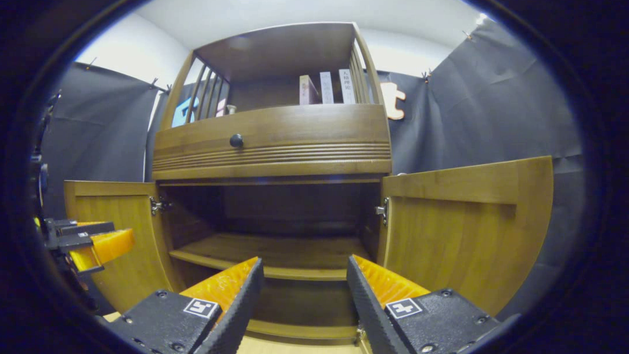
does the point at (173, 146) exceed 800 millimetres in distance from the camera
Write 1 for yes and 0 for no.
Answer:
0
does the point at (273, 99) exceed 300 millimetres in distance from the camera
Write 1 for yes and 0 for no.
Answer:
1
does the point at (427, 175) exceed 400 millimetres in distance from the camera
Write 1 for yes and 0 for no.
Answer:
0
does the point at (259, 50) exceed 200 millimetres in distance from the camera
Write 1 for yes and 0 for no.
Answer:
1
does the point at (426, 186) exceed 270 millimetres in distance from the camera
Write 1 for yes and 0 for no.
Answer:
0
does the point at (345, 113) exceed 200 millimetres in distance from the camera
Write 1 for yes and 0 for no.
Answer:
1
